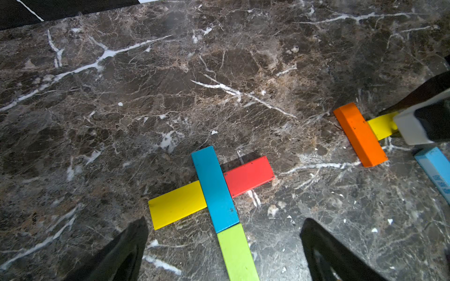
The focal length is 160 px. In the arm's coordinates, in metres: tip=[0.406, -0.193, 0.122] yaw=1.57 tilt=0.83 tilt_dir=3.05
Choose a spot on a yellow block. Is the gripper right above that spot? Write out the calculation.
Yellow block: at (177, 205)
Going straight down, the gripper lands at: (213, 212)
Gap right in the picture ≈ -0.040 m
Gap up in the picture ≈ 0.007 m
Picture right, in the arm's axes = (cos(yaw), sin(yaw)) = (cos(1.57), sin(1.57)) = (0.001, 1.000)
Picture up, in the arm's axes = (-sin(yaw), cos(yaw)) = (-1.000, 0.001)
Move = gap right × picture right + gap up × picture up = -0.040 × (0.001, 1.000) + 0.007 × (-1.000, 0.001) = (-0.007, -0.040) m
New position = tip + move = (0.406, -0.193) + (-0.007, -0.040) = (0.399, -0.233) m
Length of the move = √((-0.007)² + (-0.040)²) = 0.041 m
Lined up (within 0.02 m)? 0.041 ≥ 0.02, so no
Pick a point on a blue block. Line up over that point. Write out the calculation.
Blue block: at (214, 187)
Going straight down, the gripper lands at: (213, 212)
Gap right in the picture ≈ 0.001 m
Gap up in the picture ≈ 0.026 m
Picture right, in the arm's axes = (cos(yaw), sin(yaw)) = (cos(1.57), sin(1.57)) = (0.001, 1.000)
Picture up, in the arm's axes = (-sin(yaw), cos(yaw)) = (-1.000, 0.001)
Move = gap right × picture right + gap up × picture up = 0.001 × (0.001, 1.000) + 0.026 × (-1.000, 0.001) = (-0.026, 0.001) m
New position = tip + move = (0.406, -0.193) + (-0.026, 0.001) = (0.380, -0.192) m
Length of the move = √((-0.026)² + 0.001²) = 0.026 m
Lined up already (within 0.02 m)? 0.026 ≥ 0.02, so no
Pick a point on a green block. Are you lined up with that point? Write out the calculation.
Green block: at (237, 253)
Going straight down, the gripper lands at: (213, 212)
Gap right in the picture ≈ 0.027 m
Gap up in the picture ≈ -0.037 m
Picture right, in the arm's axes = (cos(yaw), sin(yaw)) = (cos(1.57), sin(1.57)) = (0.001, 1.000)
Picture up, in the arm's axes = (-sin(yaw), cos(yaw)) = (-1.000, 0.001)
Move = gap right × picture right + gap up × picture up = 0.027 × (0.001, 1.000) + (-0.037) × (-1.000, 0.001) = (0.037, 0.027) m
New position = tip + move = (0.406, -0.193) + (0.037, 0.027) = (0.443, -0.166) m
Length of the move = √(0.037² + 0.027²) = 0.046 m
Lined up (within 0.02 m)? 0.046 ≥ 0.02, so no
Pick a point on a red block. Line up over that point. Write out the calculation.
Red block: at (248, 176)
Going straight down, the gripper lands at: (213, 212)
Gap right in the picture ≈ 0.042 m
Gap up in the picture ≈ 0.038 m
Picture right, in the arm's axes = (cos(yaw), sin(yaw)) = (cos(1.57), sin(1.57)) = (0.001, 1.000)
Picture up, in the arm's axes = (-sin(yaw), cos(yaw)) = (-1.000, 0.001)
Move = gap right × picture right + gap up × picture up = 0.042 × (0.001, 1.000) + 0.038 × (-1.000, 0.001) = (-0.038, 0.042) m
New position = tip + move = (0.406, -0.193) + (-0.038, 0.042) = (0.368, -0.151) m
Length of the move = √((-0.038)² + 0.042²) = 0.057 m
Lined up already (within 0.02 m)? 0.057 ≥ 0.02, so no
